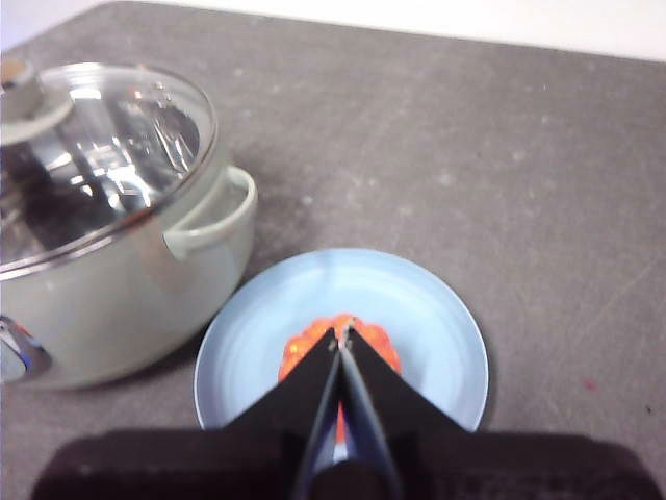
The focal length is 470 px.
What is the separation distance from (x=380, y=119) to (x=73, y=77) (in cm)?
32.3

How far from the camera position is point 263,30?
769mm

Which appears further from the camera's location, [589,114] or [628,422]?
[589,114]

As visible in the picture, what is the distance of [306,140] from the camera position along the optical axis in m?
0.548

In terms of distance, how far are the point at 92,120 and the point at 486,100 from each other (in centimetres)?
43.7

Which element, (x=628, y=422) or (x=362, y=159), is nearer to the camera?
(x=628, y=422)

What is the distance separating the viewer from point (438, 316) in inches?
14.19

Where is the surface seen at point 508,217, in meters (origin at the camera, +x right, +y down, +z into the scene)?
(0.157, -0.029, 0.441)

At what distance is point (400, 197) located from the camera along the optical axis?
471 mm

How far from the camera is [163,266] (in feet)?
0.953

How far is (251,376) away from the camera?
1.125 ft

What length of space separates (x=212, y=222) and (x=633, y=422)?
30.6 centimetres

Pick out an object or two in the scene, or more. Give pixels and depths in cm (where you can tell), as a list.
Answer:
- plate (437, 314): 36.1 cm
- pumpkin (304, 349)
- steamer (116, 293): 27.7 cm

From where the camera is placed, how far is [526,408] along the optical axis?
1.045ft

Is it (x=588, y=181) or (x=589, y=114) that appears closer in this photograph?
(x=588, y=181)

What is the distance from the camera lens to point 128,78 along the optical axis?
0.386m

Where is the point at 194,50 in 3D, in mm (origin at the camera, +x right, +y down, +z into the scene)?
(-229, -308, 732)

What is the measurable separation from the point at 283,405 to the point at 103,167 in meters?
0.409
